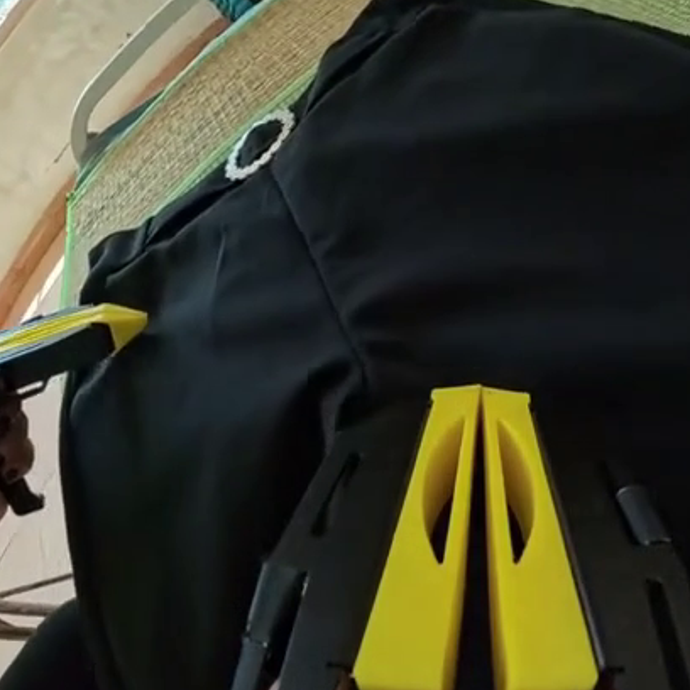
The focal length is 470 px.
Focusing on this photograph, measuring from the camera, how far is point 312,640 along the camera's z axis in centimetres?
6.3

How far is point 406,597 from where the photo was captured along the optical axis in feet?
0.218

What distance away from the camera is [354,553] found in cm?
7.6

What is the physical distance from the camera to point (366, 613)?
2.57 inches

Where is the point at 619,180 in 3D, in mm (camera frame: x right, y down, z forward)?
(103, -68, 159)

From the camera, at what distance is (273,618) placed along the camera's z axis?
0.069m

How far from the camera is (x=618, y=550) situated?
6.5cm

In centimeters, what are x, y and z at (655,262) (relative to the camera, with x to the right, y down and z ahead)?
(10.6, -3.2, 14.1)

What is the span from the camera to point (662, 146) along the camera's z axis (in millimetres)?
150

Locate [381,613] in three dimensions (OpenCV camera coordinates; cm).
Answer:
(0.4, 4.0, 6.5)

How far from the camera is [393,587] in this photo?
0.068 m

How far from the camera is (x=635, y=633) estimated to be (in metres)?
0.051
